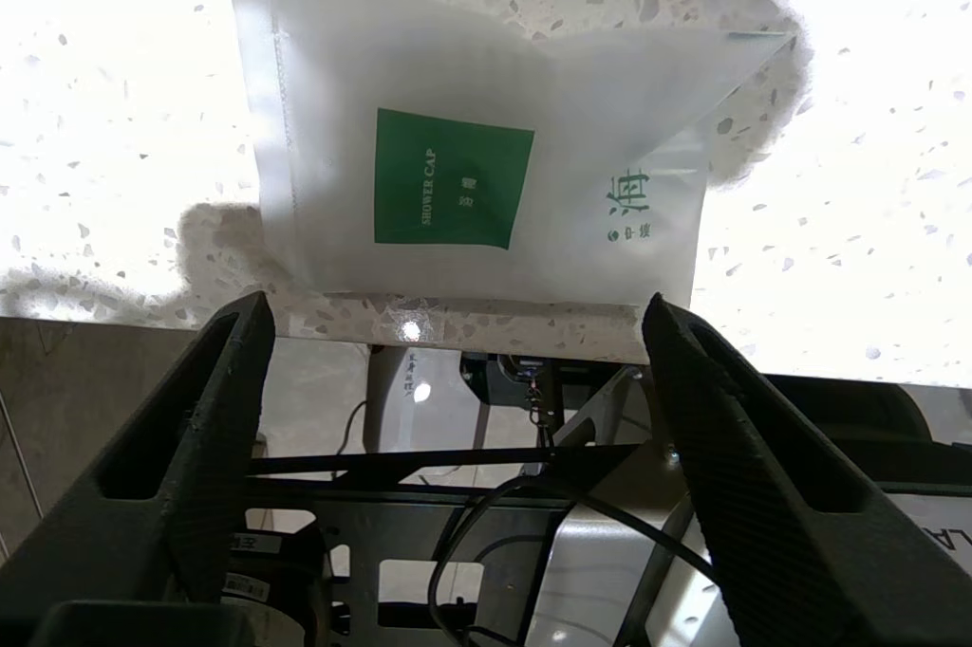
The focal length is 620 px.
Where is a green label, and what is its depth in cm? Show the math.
Location: (450, 162)
Opposite edges: (374, 175), (523, 183)
Size in the image = √((523 - 374)² + (183 - 175)²) = 149 px
Actual size ≈ 3.1 cm
Distance from the camera = focal length · actual size / size in the image = 620 · 3.1 / 149 = 12.9 cm
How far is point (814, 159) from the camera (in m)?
0.134
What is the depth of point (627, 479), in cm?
31.4
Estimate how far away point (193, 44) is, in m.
0.122
